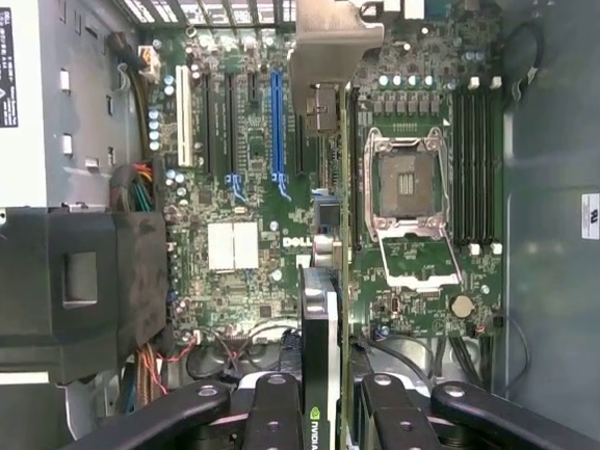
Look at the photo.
(1) What distance separates pixel (476,204) from the camera, in centimetres?
Solution: 37.3 centimetres
(2) Tell me how far into the scene pixel (504,215) sits, measured from the camera. I need it in centimetres.
Solution: 37.4 centimetres
(3) I need the actual distance from pixel (410,325) to pixel (476,204), not the on-screen one. I need it in centimetres.
Solution: 12.8 centimetres
(4) Find the distance between pixel (410,325) and the camera. I need it in centimetres.
Solution: 38.0 centimetres
(5) Taking depth into account, what's the distance between pixel (64,335) and pixel (209,17), in centimetres?
Solution: 27.1 centimetres
(6) Quick one: depth of pixel (493,275), in centimetres?
Solution: 38.0 centimetres
